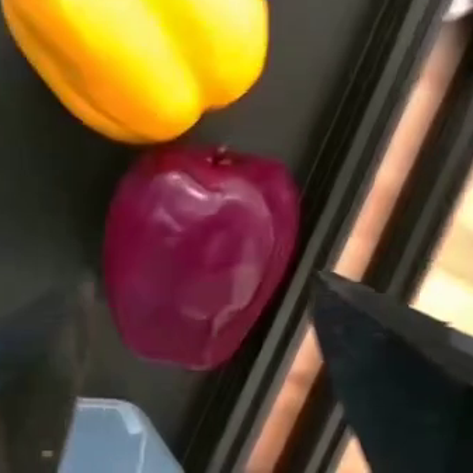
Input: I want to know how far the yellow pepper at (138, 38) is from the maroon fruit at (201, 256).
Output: 0.067 m
